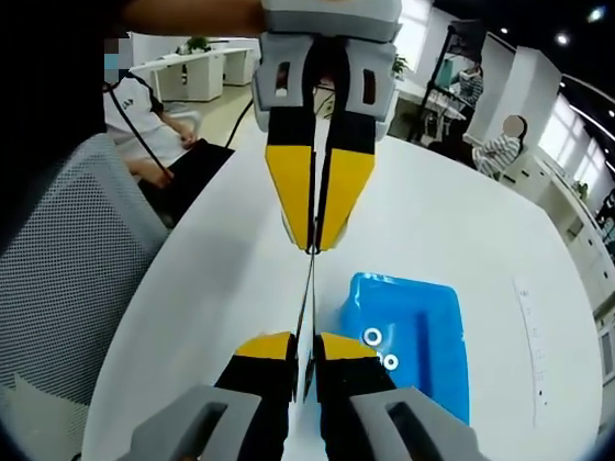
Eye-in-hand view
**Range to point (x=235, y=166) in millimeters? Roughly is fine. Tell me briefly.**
Roughly 385 mm.

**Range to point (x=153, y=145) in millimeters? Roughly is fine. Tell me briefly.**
Around 639 mm.

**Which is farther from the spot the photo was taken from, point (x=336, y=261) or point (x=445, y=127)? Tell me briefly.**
I'd go with point (x=445, y=127).

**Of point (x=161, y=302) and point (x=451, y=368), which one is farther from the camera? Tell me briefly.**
Point (x=161, y=302), by depth.

